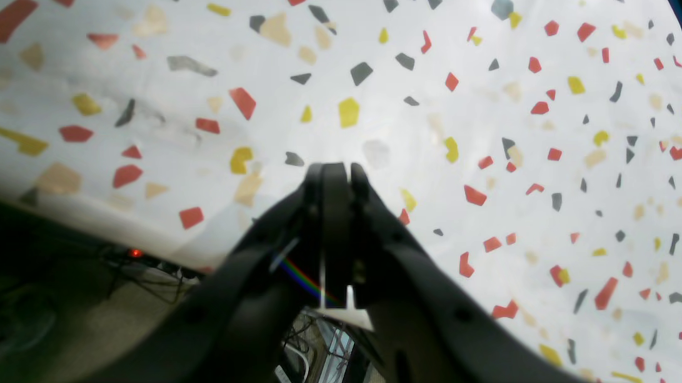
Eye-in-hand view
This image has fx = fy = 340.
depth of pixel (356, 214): 10 centimeters.
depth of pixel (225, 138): 15 centimeters.
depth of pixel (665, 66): 22 centimeters.
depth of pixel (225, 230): 13 centimeters.
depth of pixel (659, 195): 22 centimeters.
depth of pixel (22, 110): 12 centimeters.
